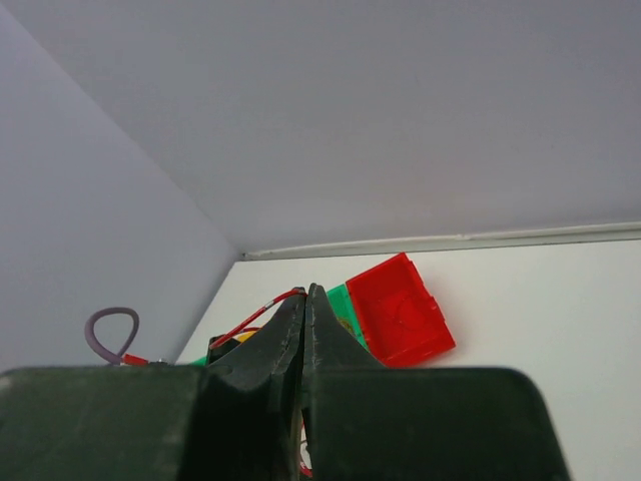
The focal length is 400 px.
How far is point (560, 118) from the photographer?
0.54m

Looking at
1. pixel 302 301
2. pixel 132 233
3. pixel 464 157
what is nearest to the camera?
pixel 302 301

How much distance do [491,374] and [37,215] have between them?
88.7 centimetres

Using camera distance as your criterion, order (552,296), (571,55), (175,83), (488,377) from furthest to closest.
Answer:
(175,83) > (552,296) > (571,55) > (488,377)

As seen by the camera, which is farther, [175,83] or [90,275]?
[90,275]

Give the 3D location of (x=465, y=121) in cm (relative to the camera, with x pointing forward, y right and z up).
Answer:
(58.8, 21.3, 18.1)

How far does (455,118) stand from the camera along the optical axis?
0.59 metres

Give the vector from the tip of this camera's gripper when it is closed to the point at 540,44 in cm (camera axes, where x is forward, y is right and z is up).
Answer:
(32.6, 27.0, 26.1)

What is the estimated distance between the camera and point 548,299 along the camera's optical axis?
0.59 meters

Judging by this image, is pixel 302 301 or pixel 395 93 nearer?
pixel 302 301

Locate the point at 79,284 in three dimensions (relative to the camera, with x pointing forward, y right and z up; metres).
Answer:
(0.784, -0.485, -0.081)

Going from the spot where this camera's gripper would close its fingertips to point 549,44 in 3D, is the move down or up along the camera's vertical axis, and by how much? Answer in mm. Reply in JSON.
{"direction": "up", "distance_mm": 259}

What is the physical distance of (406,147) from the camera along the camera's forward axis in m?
0.66

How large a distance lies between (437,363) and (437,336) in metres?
0.05

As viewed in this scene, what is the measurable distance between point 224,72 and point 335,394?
0.72m

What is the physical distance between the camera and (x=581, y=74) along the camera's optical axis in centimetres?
48.5

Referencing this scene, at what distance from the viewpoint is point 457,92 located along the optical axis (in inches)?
21.96

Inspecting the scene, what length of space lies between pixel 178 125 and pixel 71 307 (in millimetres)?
419

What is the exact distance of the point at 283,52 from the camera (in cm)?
60.1

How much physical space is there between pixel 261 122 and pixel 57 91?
0.42m

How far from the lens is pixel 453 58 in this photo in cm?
52.3

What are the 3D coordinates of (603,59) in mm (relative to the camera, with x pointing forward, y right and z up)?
(465, 334, 218)

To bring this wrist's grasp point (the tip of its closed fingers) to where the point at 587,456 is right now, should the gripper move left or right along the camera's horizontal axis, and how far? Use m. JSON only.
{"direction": "right", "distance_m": 0.306}

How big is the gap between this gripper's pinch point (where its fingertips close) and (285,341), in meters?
0.06

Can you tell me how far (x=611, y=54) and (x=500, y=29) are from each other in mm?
129

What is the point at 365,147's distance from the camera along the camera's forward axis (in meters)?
0.69

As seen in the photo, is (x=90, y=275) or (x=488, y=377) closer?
(x=488, y=377)
